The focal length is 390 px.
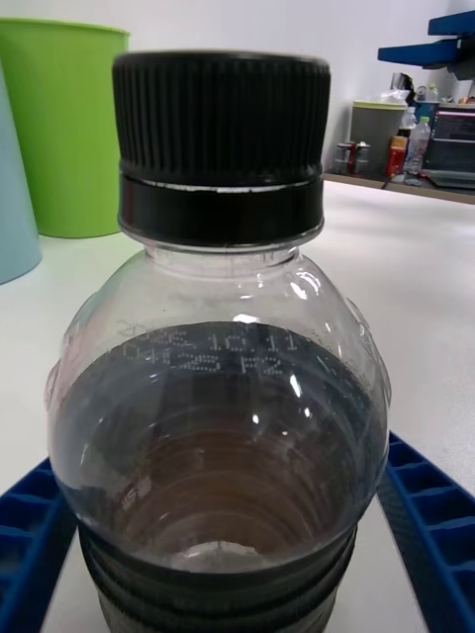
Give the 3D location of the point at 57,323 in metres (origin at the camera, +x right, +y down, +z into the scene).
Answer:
(-0.151, 0.005, 0.327)

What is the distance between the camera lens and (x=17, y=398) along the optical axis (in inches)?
9.87

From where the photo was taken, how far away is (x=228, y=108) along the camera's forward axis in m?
0.07

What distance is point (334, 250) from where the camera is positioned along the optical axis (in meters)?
0.50

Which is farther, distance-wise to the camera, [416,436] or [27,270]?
[27,270]

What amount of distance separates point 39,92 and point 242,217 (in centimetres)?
43.6

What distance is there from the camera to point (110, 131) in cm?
45.4

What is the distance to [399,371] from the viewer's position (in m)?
0.29

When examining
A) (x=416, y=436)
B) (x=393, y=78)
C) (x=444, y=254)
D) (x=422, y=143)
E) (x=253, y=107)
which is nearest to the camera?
(x=253, y=107)

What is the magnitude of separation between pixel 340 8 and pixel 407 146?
557 millimetres

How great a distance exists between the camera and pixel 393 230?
57.1 centimetres

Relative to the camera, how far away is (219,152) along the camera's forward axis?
77mm

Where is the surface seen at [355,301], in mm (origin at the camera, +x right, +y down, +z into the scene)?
(118, -17, 385)

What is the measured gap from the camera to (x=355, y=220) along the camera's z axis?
61.2 cm

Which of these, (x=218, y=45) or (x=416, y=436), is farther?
(x=218, y=45)

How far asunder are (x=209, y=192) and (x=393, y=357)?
10.44 inches

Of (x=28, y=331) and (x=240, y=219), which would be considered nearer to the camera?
(x=240, y=219)

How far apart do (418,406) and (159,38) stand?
28.07 inches

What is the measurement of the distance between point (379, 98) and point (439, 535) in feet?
6.10

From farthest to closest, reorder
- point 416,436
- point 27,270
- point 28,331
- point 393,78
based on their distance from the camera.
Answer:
point 393,78
point 27,270
point 28,331
point 416,436

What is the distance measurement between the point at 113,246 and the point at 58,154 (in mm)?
117

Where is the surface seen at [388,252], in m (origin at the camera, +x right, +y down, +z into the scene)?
(0.195, -0.085, 0.497)

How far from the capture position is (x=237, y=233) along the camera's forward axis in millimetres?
85
